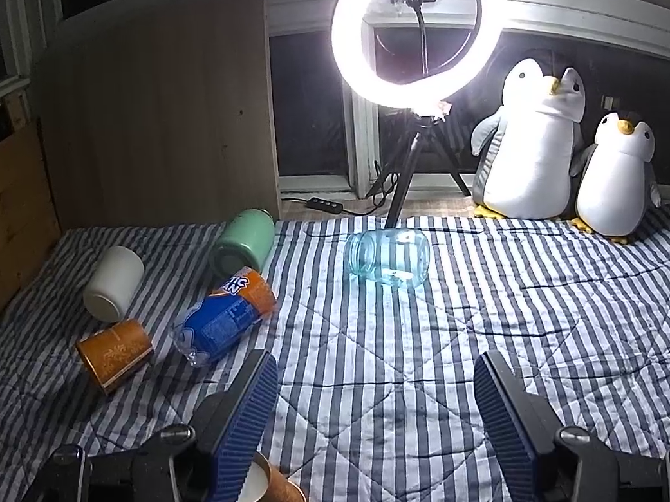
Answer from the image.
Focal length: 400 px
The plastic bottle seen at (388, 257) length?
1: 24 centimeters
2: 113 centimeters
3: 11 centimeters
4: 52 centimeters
3
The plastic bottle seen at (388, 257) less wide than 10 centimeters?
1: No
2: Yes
2
